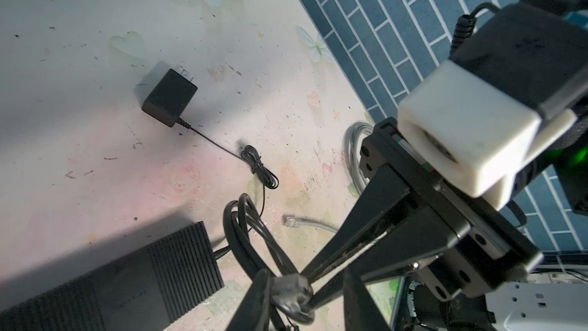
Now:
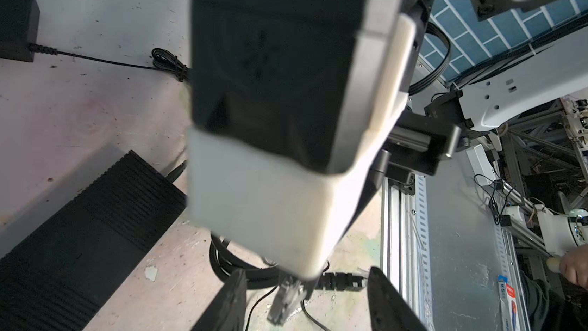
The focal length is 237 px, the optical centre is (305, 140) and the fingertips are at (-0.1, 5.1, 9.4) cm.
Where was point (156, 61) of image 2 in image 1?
[245, 153]
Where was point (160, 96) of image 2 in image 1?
[234, 180]
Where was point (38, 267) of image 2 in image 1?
[96, 298]
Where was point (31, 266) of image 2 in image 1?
[93, 294]
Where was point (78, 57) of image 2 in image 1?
[198, 133]
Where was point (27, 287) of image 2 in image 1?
[82, 313]
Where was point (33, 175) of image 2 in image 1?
[127, 210]
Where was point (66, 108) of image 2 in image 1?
[173, 167]
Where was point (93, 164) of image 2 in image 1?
[170, 219]
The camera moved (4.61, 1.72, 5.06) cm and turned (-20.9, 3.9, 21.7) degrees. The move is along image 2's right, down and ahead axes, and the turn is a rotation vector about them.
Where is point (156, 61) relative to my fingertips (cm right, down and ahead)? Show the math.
Match in image 1: (245, 153)
Lens distortion: small
Without the rotation = (245, 153) rotated by (20.9, -3.9, -21.7) degrees = (218, 92)
Parallax in x = 218 - 156 = 62 px
Pixels from centre = 218 - 305 = -87 px
Depth = (focal length × move right - pixels from centre × move ahead) / parallax = (237 × 4.61 - (-87) × 5.06) / 62 = (1092.57 - (-440.22)) / 62 = 1532.79 / 62 = 24.7 cm
Right of the camera ≈ -15.5 cm
Down from the camera ≈ -7.8 cm
From the fingertips = (right, down, depth) - fingertips = (-15.5, -7.8, 24.7) - (-0.1, 5.1, 9.4) = (-15.4, -12.9, 15.3) cm
Between the fingers? no
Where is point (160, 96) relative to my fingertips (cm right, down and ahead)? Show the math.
Match in image 1: (234, 180)
Lens distortion: small
Without the rotation = (234, 180) rotated by (20.9, -3.9, -21.7) degrees = (221, 122)
Parallax in x = 221 - 160 = 61 px
Pixels from centre = 221 - 305 = -84 px
Depth = (focal length × move right - pixels from centre × move ahead) / parallax = (237 × 4.61 - (-84) × 5.06) / 61 = (1092.57 - (-425.04)) / 61 = 1517.61 / 61 = 24.9 cm
Right of the camera ≈ -15.2 cm
Down from the camera ≈ -4.4 cm
From the fingertips = (right, down, depth) - fingertips = (-15.2, -4.4, 24.9) - (-0.1, 5.1, 9.4) = (-15.1, -9.5, 15.5) cm
Between the fingers? no
